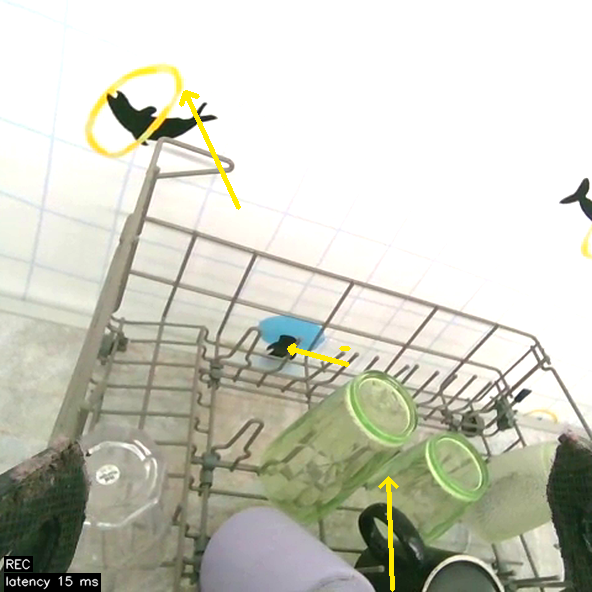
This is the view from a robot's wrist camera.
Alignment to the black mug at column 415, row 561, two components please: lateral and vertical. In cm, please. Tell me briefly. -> Move the gripper 7.1 cm right and 25.3 cm down.
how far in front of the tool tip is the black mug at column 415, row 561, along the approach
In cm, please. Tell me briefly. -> 14.9 cm forward.
